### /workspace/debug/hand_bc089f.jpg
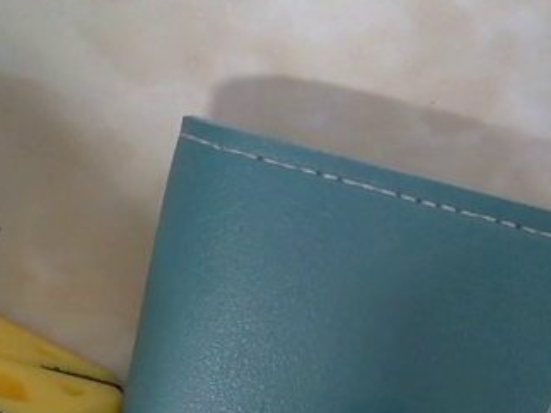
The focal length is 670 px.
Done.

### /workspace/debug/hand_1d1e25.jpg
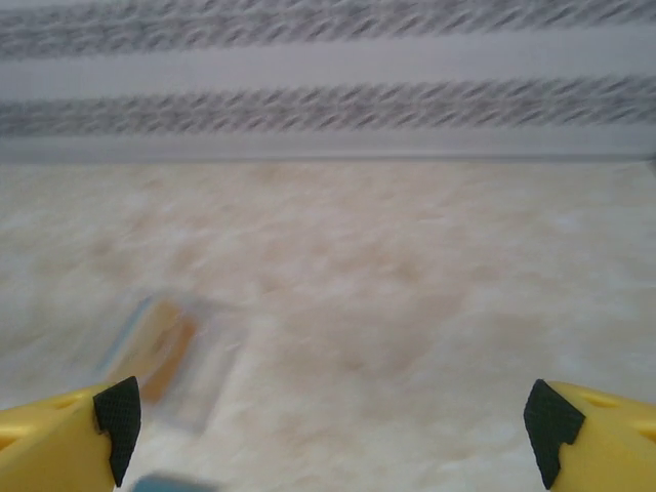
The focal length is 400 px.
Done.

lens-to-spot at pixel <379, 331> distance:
41.7 cm
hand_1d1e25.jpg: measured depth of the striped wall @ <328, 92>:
59.5 cm
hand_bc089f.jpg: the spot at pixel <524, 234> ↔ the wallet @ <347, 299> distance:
2.8 cm
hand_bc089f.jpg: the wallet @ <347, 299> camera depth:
10.2 cm
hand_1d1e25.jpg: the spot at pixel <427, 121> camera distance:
60.7 cm
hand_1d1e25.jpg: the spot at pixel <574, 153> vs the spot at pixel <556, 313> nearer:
the spot at pixel <556, 313>
